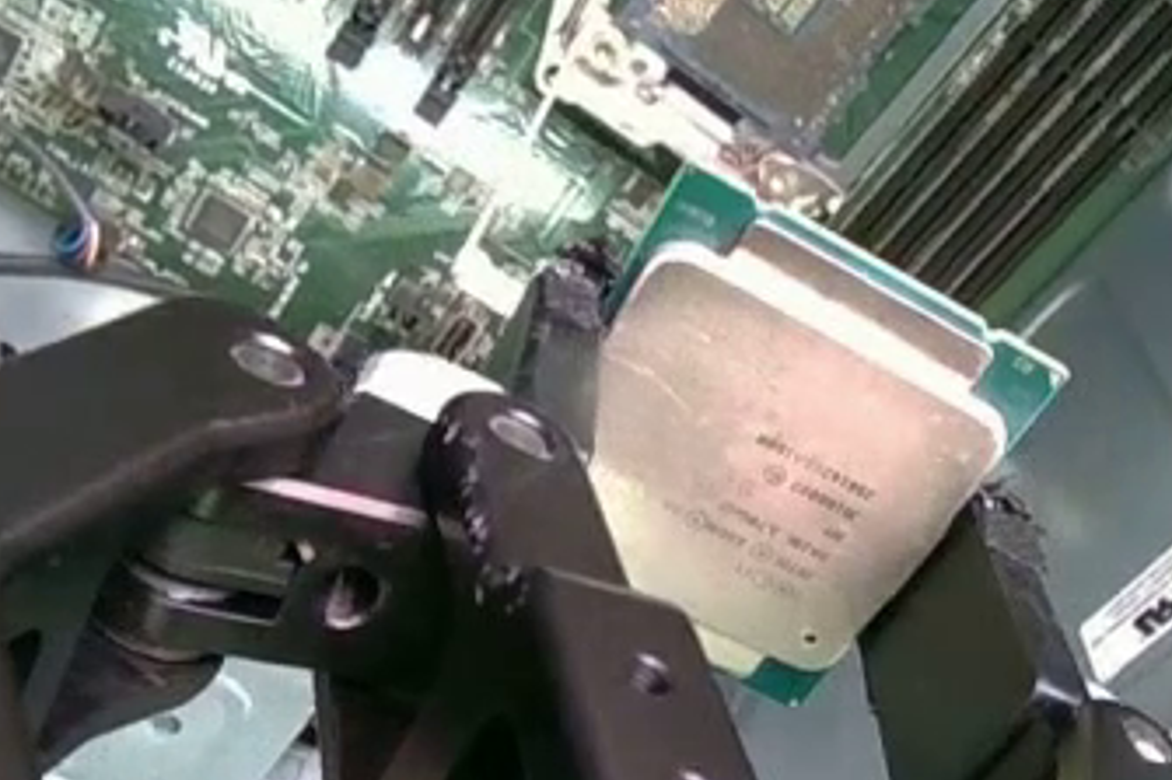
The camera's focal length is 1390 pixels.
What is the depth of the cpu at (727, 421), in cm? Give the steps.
Actual span ≈ 4.3 cm
Edges: (599, 347), (935, 542)
Span in pixels = √((935 - 599)² + (542 - 347)²) = 388 px
Distance from the camera = focal length · actual span / span in pixels = 1390 · 4.3 / 388 = 15.4 cm
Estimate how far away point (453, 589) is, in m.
0.105
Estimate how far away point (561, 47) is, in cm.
29.1
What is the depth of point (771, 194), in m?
0.305
